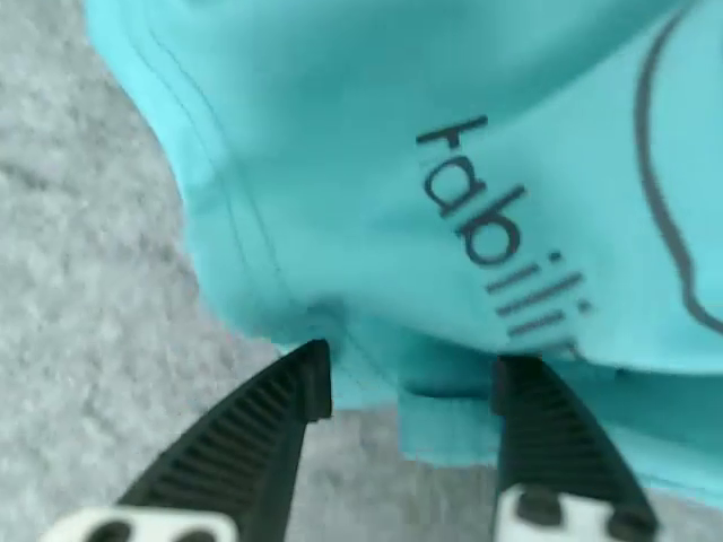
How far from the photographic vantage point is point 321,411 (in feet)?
0.40

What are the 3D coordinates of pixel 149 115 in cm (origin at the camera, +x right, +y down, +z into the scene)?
(-5.3, -3.9, 12.8)

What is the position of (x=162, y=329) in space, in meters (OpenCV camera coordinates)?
(-0.060, 0.017, 0.155)

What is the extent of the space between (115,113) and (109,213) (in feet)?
0.09

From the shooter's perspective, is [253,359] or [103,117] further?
[253,359]

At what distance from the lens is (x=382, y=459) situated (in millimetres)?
170

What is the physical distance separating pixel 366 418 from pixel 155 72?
0.381ft

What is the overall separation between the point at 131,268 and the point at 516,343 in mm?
109

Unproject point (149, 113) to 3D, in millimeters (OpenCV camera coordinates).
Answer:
(-53, -40, 128)

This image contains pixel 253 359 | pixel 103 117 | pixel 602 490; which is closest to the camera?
pixel 602 490

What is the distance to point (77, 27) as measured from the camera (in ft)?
0.43

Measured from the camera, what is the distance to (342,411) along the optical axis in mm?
164

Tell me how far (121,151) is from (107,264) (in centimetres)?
3.3

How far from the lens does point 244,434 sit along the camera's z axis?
0.316 ft

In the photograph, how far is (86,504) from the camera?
174 millimetres

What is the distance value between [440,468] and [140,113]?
14.1cm

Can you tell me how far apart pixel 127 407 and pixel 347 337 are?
7.9 cm

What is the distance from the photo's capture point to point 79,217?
145 millimetres

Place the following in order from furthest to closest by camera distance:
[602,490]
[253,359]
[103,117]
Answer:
[253,359], [103,117], [602,490]

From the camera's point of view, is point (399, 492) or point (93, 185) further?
point (399, 492)

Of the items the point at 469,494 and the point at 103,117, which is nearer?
the point at 103,117

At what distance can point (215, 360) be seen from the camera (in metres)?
0.16

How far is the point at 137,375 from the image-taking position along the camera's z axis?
0.16 m
